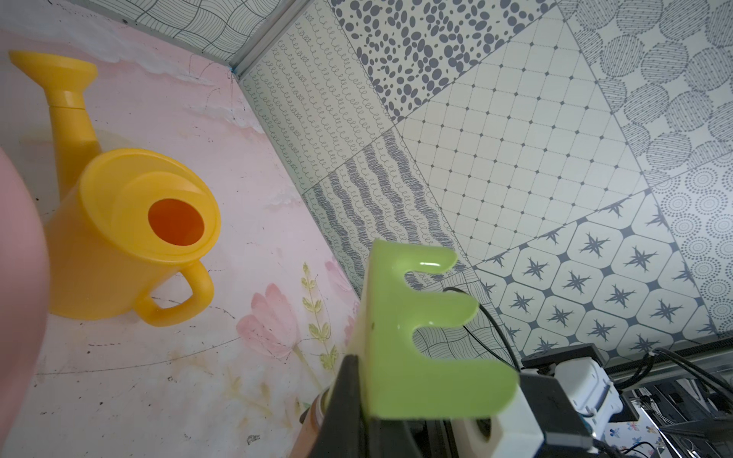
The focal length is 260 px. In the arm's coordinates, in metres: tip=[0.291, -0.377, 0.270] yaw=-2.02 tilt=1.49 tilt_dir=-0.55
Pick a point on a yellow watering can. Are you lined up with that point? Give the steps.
Yellow watering can: at (133, 226)
Spot straight below the gripper: (362, 368)
Gap right in the picture ~ -0.095 m
Gap up in the picture ~ 0.095 m
Picture right, in the arm's axes = (cos(yaw), sin(yaw)) = (cos(-2.02), sin(-2.02)) = (-0.434, -0.901)
Picture up, in the arm's axes = (-sin(yaw), cos(yaw)) = (0.901, -0.434)
Move = gap right * picture right + gap up * picture up = -0.095 * (-0.434, -0.901) + 0.095 * (0.901, -0.434) = (0.127, 0.044) m
New position = tip + move = (0.291, -0.377) + (0.127, 0.044) = (0.418, -0.333) m
Length of the move = sqrt(0.127**2 + 0.044**2) = 0.134 m
Lined up (within 0.02 m)? 0.134 >= 0.02, so no
